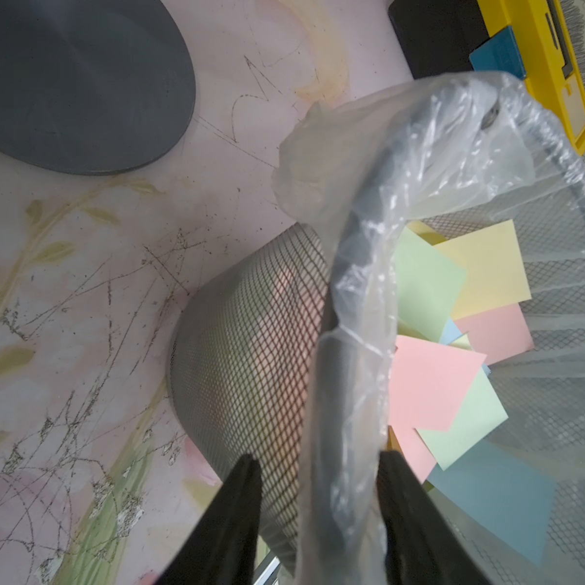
Prompt: Where along the depth axis is the pink note at (x=499, y=334), counting from the camera, in centimeters?
Response: Roughly 23.3cm

Prompt: How far is the green note at (x=431, y=277) from the end effector fingertips, in centimeters?
Response: Roughly 13.4cm

Prompt: How much higher or lower than the tool line is the sticky note at (x=486, y=250), as seen by the wrist camera, in centimeters?
Response: Up by 1.4cm

